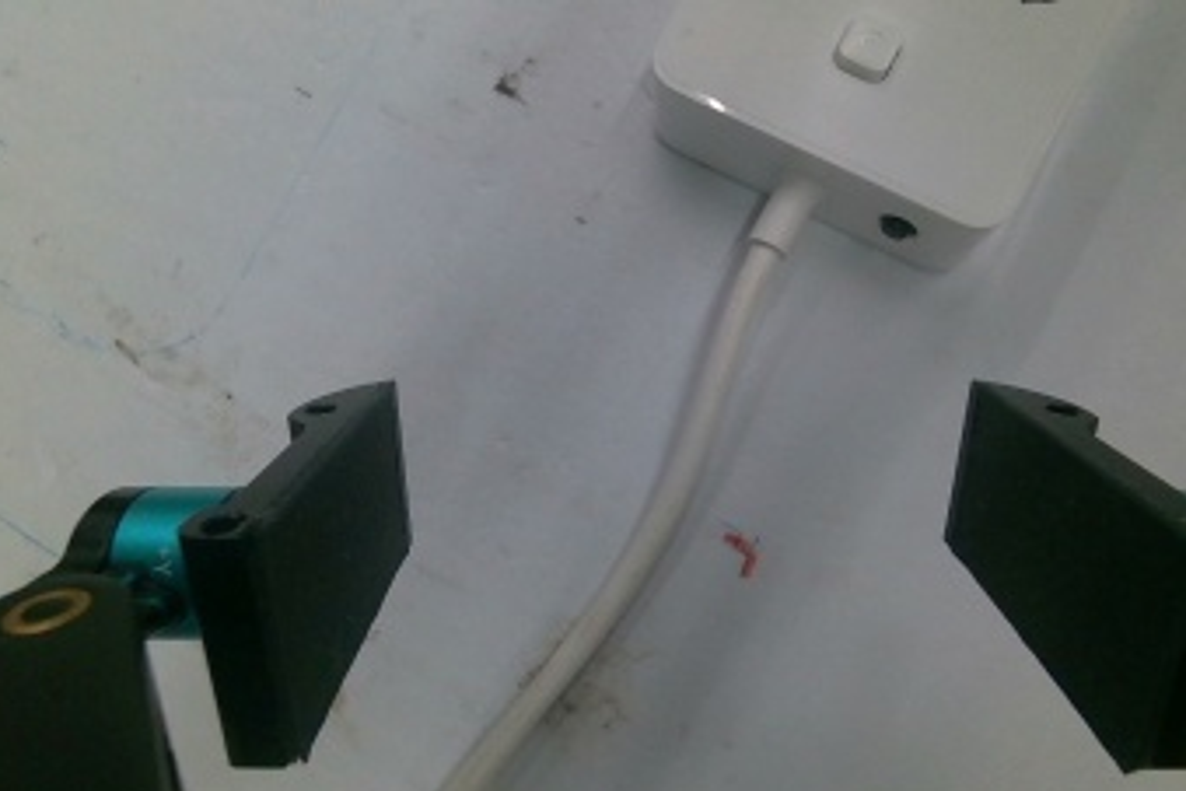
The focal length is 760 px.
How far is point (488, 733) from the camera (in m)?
0.184
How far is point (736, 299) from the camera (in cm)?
18.2
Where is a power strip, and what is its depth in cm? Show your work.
Position in the image: (893, 96)
Endpoints: (662, 134), (1054, 134)
Apparent size = 1054 - 662 = 392 px
True size ≈ 8.7 cm
Distance from the camera = focal length × true size / apparent size = 760 × 8.7 / 392 = 16.9 cm
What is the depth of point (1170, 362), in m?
0.179
